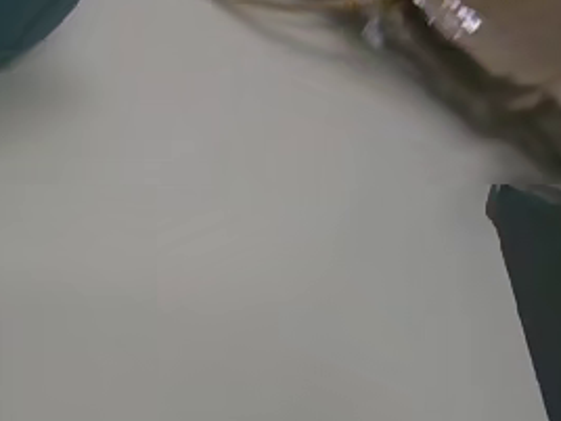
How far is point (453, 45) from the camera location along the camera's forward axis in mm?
205

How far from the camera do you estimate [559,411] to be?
89mm

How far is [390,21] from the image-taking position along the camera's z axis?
210 mm

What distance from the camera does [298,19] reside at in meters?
0.224

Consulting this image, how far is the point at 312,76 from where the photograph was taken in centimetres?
21.2

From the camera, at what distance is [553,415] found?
9.0cm

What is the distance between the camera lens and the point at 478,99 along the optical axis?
0.209 meters
